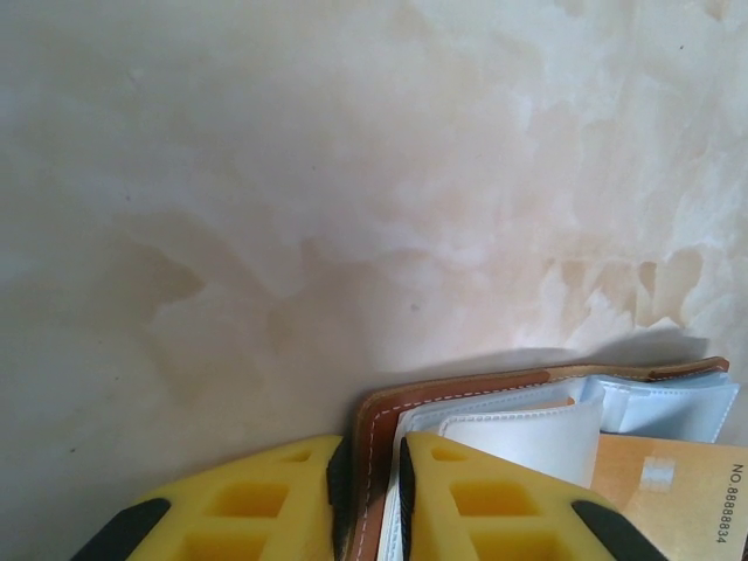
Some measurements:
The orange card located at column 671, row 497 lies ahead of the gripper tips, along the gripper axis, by 19 mm.
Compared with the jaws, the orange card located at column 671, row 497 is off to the right.
